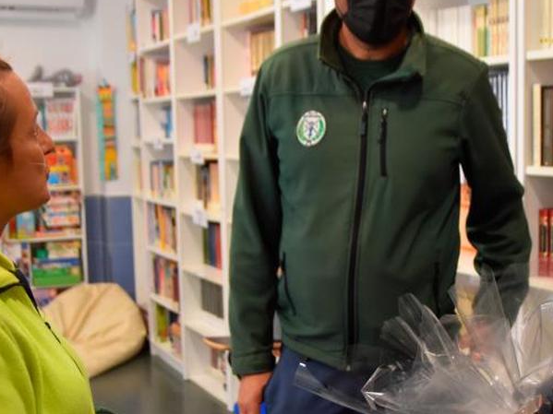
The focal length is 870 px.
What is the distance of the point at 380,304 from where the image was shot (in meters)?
1.79

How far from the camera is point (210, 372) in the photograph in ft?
18.3

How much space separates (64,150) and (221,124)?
2.28 meters

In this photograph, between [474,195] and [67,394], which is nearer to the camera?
[67,394]

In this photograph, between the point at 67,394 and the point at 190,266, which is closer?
the point at 67,394

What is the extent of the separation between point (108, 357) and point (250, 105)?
4.31 metres

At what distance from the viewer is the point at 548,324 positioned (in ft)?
4.32

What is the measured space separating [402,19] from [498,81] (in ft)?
3.33

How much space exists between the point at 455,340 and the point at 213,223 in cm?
406

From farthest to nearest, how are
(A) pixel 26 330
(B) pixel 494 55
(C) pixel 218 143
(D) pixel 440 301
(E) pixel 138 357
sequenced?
(E) pixel 138 357
(C) pixel 218 143
(B) pixel 494 55
(D) pixel 440 301
(A) pixel 26 330

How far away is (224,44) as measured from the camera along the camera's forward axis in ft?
16.2

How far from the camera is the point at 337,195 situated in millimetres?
1853

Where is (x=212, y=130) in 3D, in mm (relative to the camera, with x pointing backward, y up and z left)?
(-5343, 461, 377)

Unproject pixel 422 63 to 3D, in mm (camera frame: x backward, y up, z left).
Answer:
(-1847, 309, -312)

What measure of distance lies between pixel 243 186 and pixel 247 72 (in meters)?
3.03

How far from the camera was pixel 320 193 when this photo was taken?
6.13 ft

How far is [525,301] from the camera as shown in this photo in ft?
4.96

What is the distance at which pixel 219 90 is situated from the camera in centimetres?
493

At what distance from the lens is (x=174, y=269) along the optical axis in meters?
5.99

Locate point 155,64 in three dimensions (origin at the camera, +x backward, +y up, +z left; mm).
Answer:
(-6259, 998, 834)

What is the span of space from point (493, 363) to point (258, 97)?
3.04 ft

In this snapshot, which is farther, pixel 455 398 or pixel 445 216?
pixel 445 216

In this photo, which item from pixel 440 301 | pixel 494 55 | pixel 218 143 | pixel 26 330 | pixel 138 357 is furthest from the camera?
pixel 138 357
